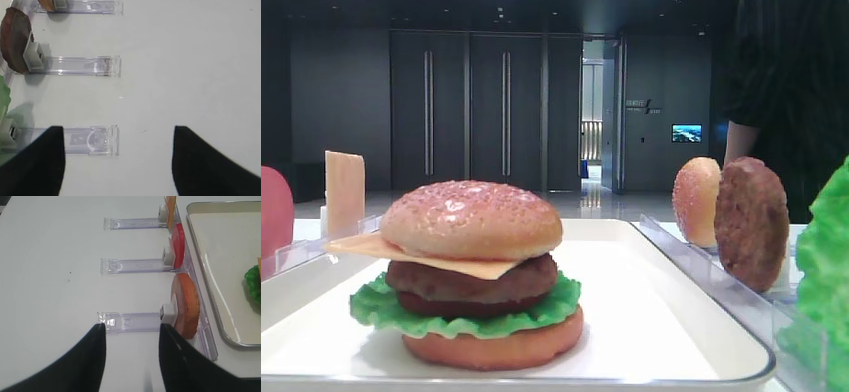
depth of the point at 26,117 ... 359 millimeters
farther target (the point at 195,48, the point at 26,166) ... The point at 195,48
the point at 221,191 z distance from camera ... 74 millimeters
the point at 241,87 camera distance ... 401 millimeters
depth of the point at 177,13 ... 496 millimeters
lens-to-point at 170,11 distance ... 500 millimeters
